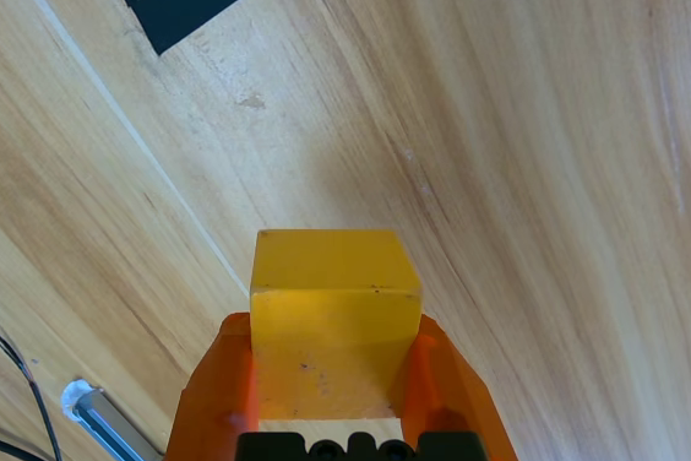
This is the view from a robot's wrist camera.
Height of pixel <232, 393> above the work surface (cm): 13.2
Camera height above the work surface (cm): 21.7
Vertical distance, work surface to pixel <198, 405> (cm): 13.7
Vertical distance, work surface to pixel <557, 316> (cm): 0.0
